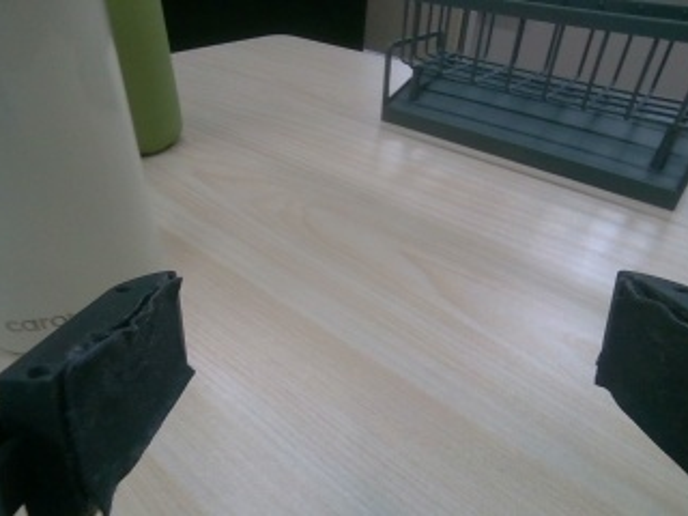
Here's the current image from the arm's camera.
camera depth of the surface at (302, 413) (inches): 6.4
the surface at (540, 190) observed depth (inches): 12.1
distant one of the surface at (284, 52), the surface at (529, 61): surface at (529, 61)
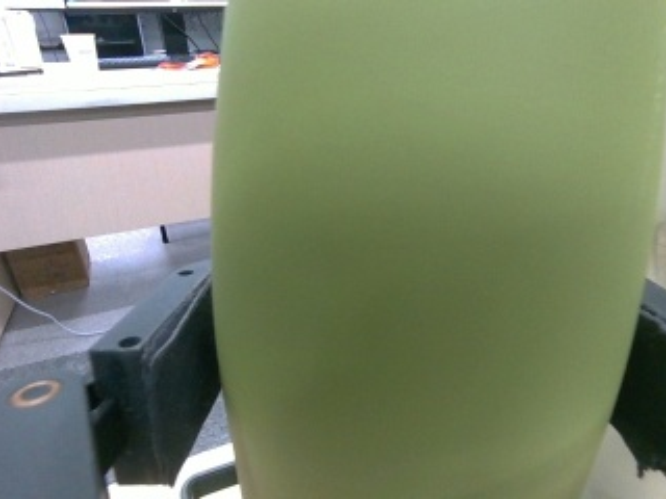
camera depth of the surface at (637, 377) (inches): 2.9
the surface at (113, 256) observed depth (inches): 73.9
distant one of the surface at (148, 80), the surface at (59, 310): surface at (59, 310)
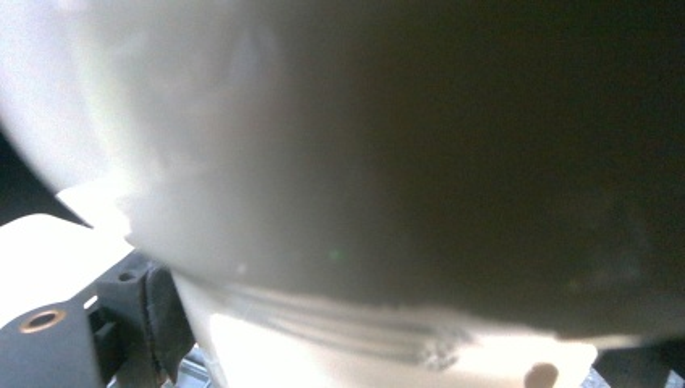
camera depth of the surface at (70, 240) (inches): 15.8
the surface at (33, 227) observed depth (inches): 16.4
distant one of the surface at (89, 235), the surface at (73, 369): surface at (89, 235)
